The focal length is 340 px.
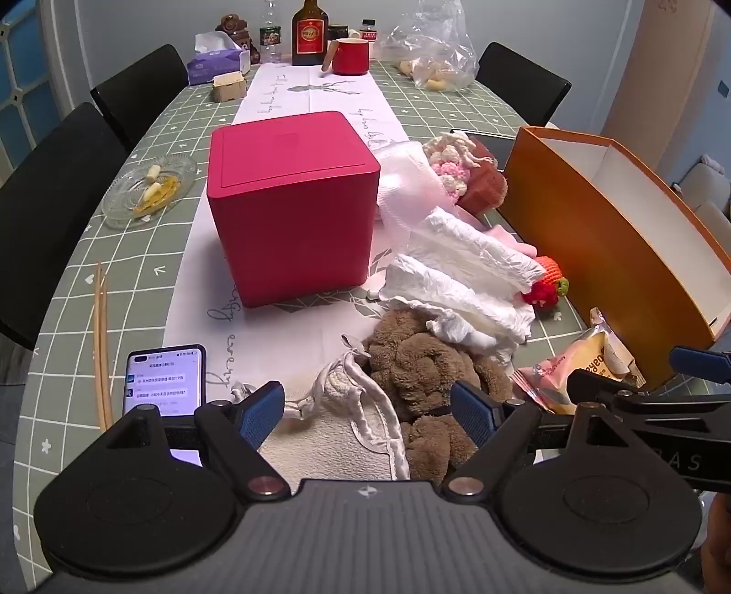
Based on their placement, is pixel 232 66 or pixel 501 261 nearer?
pixel 501 261

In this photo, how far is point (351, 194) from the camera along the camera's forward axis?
0.220 metres

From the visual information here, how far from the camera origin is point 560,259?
0.315 meters

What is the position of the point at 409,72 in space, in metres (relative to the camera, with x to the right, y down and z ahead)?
(0.103, -0.571, 0.692)

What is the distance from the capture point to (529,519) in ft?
0.145

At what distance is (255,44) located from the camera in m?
0.742

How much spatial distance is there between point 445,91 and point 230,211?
0.705 m

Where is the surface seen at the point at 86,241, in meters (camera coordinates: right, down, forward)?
(-0.344, -0.078, 0.309)

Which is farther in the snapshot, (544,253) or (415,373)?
(544,253)

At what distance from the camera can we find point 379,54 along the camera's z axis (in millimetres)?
696

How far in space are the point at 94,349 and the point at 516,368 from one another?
37.2cm

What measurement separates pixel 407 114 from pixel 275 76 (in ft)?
1.252

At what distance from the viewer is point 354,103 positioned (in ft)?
1.870

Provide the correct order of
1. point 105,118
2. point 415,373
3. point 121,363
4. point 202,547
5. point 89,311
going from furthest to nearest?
point 105,118 → point 89,311 → point 121,363 → point 415,373 → point 202,547

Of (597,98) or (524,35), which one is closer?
(524,35)

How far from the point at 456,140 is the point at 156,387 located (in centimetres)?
35.3

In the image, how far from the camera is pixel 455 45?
60.0 centimetres

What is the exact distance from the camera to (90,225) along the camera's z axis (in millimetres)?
326

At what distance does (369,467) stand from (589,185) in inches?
11.72

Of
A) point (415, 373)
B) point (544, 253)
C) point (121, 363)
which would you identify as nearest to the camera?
point (415, 373)

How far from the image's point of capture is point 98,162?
0.385 meters

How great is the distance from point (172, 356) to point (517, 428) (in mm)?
242

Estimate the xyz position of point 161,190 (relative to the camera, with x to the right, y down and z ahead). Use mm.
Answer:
(-260, -146, 358)
